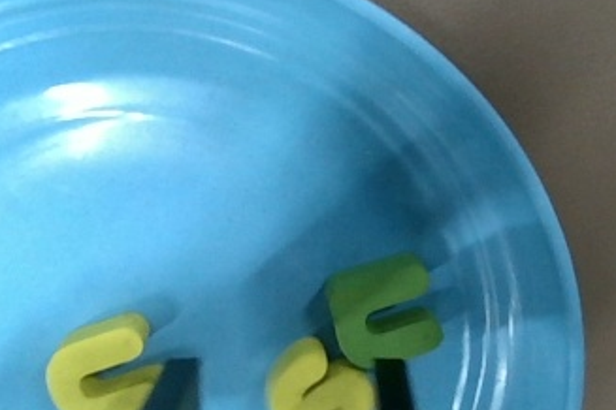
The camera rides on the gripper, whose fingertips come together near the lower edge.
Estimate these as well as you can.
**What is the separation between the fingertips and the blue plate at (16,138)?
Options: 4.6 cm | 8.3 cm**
8.3 cm

